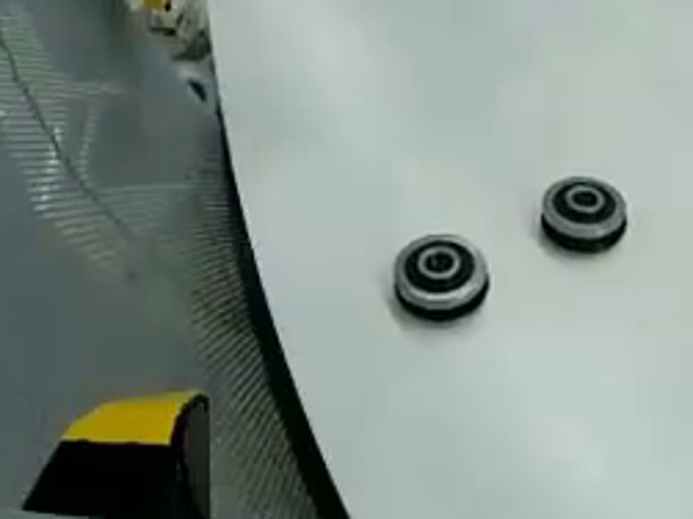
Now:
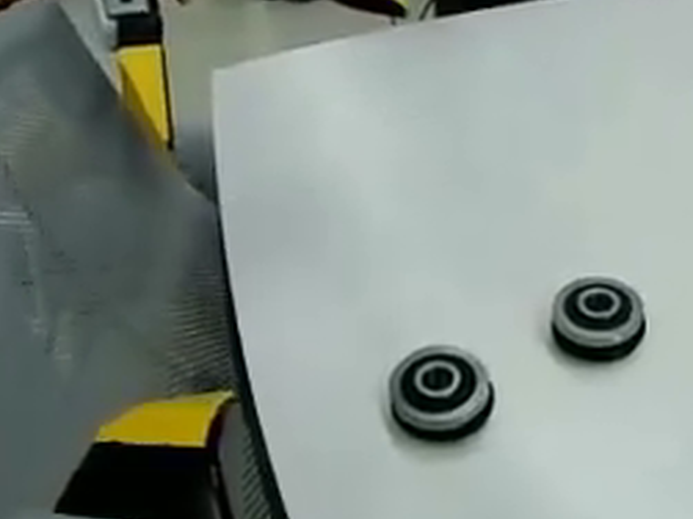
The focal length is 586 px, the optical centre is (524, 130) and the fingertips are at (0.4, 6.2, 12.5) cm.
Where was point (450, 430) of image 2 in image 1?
[449, 309]
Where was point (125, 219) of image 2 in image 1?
[137, 126]
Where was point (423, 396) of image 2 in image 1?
[425, 277]
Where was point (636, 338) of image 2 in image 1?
[619, 231]
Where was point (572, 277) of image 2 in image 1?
[560, 175]
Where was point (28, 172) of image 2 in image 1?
[50, 79]
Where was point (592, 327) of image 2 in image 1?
[578, 220]
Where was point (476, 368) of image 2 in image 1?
[474, 255]
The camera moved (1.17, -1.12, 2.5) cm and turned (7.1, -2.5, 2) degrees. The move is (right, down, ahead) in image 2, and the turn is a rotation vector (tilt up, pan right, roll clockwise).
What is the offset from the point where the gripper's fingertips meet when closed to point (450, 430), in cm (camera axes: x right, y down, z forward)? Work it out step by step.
Match in image 1: (449, 309)
Lens distortion: too large to triangulate
Estimated depth: about 20.9 cm
Right of the camera: about -2.9 cm
Down from the camera: about 11.9 cm
From the fingertips = (right, down, depth) - fingertips = (-2.9, 11.9, 20.9) - (0.4, 6.2, 12.5) = (-3.3, 5.7, 8.4) cm
Is that point where the fingertips would close? no
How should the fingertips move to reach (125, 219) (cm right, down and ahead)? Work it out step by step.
Match in image 1: (137, 126)
Lens distortion: too large to triangulate
Estimated depth: about 25.7 cm
Right of the camera: about -21.3 cm
Down from the camera: about 4.8 cm
From the fingertips = (right, down, depth) - fingertips = (-21.3, 4.8, 25.7) - (0.4, 6.2, 12.5) = (-21.7, -1.4, 13.2) cm
Is that point where the fingertips would close? no
